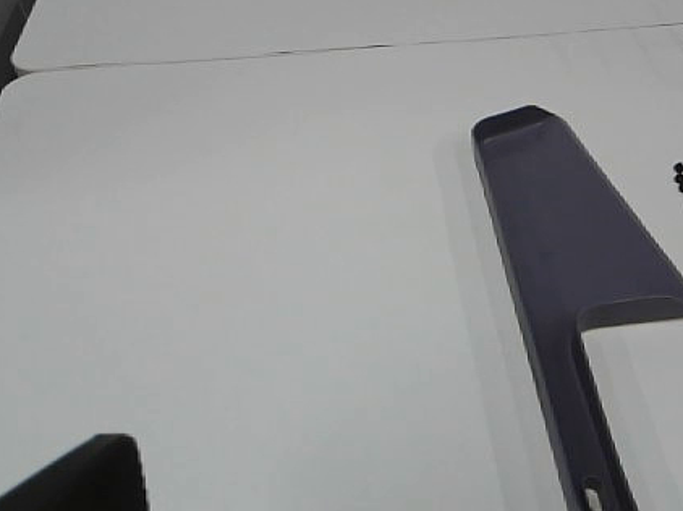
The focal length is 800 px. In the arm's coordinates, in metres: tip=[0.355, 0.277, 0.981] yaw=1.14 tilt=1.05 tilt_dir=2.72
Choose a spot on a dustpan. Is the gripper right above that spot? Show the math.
Dustpan: at (580, 256)
Going straight down, the gripper lands: below the picture
Error right in the picture ≈ 0.082 m
Error up in the picture ≈ 0.269 m
Picture right, in the arm's axes = (cos(yaw), sin(yaw)) = (cos(1.14), sin(1.14)) = (0.418, 0.909)
Picture up, in the arm's axes = (-sin(yaw), cos(yaw)) = (-0.909, 0.418)
Move = error right × picture right + error up × picture up = 0.082 × (0.418, 0.909) + 0.269 × (-0.909, 0.418) = (-0.210, 0.187) m
New position = tip + move = (0.355, 0.277) + (-0.210, 0.187) = (0.145, 0.464) m
Distance to move = √((-0.210)² + 0.187²) = 0.281 m
Lined up (within 0.02 m)? 0.281 ≥ 0.02, so no
